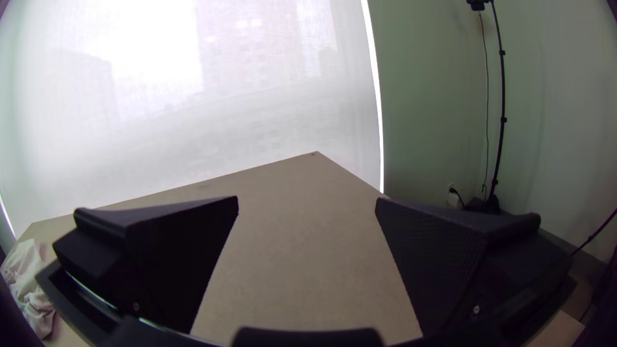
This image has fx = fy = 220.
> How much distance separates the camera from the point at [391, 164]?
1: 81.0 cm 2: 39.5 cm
1: 81.0 cm
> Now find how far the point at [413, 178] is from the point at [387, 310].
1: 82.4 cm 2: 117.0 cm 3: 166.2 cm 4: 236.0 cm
1: 82.4 cm
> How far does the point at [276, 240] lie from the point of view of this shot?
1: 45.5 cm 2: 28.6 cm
2: 28.6 cm
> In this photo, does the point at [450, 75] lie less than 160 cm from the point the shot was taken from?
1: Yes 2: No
1: Yes
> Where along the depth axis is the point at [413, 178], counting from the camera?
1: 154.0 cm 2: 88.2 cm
2: 88.2 cm
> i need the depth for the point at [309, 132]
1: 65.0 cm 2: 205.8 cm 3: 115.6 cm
1: 65.0 cm
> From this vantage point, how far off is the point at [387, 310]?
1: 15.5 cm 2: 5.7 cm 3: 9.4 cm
1: 15.5 cm
